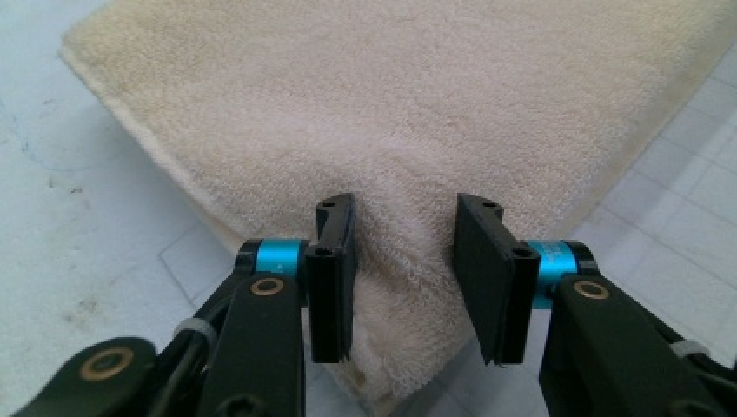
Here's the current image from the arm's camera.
If I'm looking through this camera, how far away is the point at [435, 179] in cm? Format: JSON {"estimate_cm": 10.0}
Estimate depth: the point at [628, 49]. Answer in cm. Format: JSON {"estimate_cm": 12.2}
Going by depth from the camera, is the point at [388, 19] the nearer one relative to the point at [51, 66]? Format: JSON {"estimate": true}
In this photo, does the point at [265, 32] lie less than 20 centimetres from the point the shot was taken from? Format: JSON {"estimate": true}
Find the distance between the point at [703, 197] and the camera. Answer in cm. Format: JSON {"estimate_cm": 12.5}
